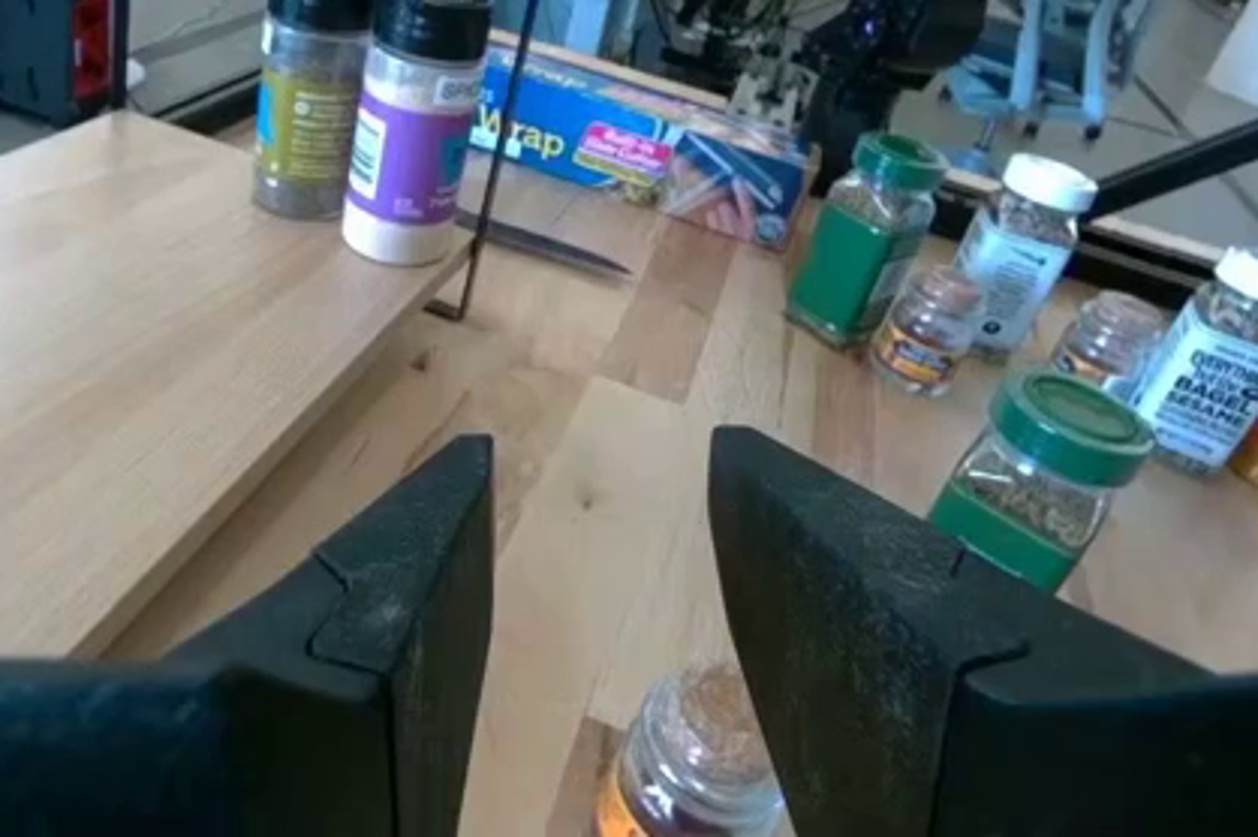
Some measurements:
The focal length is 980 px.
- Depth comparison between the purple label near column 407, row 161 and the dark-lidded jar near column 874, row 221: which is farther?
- The dark-lidded jar, by depth.
